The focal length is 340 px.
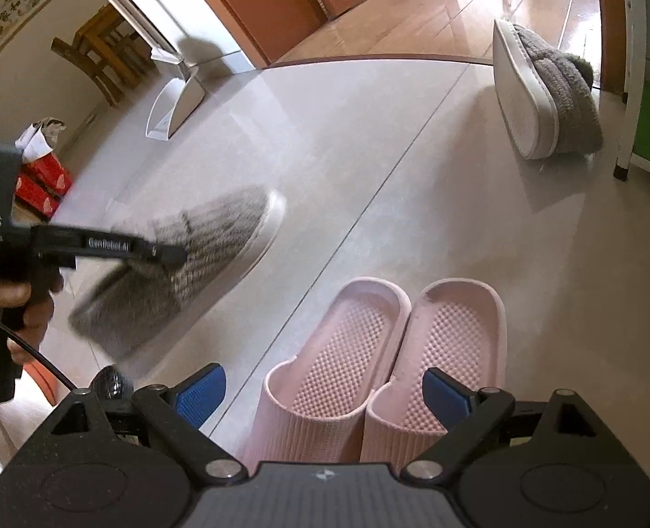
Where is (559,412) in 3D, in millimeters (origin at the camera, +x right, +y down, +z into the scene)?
(58, 36, 66)

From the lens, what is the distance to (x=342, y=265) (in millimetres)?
359

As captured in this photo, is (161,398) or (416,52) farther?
(416,52)

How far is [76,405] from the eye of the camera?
0.218ft

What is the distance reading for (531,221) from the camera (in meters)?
0.291

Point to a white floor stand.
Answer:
(176,106)

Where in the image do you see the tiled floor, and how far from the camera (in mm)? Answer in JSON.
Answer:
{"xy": [337, 137], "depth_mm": 469}

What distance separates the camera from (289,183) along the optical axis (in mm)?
462

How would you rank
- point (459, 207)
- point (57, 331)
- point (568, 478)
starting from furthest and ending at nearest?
point (57, 331) > point (459, 207) > point (568, 478)

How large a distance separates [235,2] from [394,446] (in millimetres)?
852

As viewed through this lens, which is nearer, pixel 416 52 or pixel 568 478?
pixel 568 478

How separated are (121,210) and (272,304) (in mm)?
593

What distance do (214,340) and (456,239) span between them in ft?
0.942

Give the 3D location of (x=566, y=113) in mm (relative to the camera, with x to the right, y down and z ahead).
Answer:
(218, -142, 237)

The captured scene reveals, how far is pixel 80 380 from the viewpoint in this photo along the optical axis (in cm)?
48.1

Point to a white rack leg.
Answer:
(629, 83)

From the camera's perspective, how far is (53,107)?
1.842 metres

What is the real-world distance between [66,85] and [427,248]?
2888 mm

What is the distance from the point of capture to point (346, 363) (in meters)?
0.299

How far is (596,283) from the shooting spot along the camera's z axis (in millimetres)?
235
